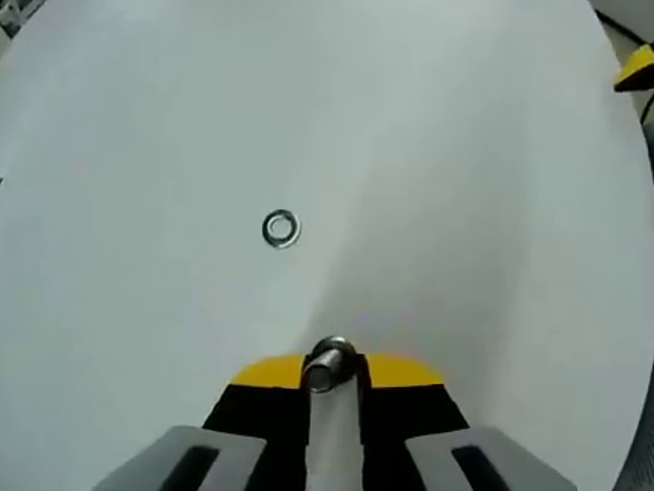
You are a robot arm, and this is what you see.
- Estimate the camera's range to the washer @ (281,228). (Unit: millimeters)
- Roughly 159 millimeters.
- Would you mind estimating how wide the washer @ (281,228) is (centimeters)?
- Probably around 1.9 centimeters.
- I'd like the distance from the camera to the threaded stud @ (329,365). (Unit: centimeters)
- Estimated at 11.8 centimeters.
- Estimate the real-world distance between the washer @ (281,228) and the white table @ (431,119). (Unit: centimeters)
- approx 10.6 centimeters
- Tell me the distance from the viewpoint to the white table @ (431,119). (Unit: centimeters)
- That's 17.4 centimeters.
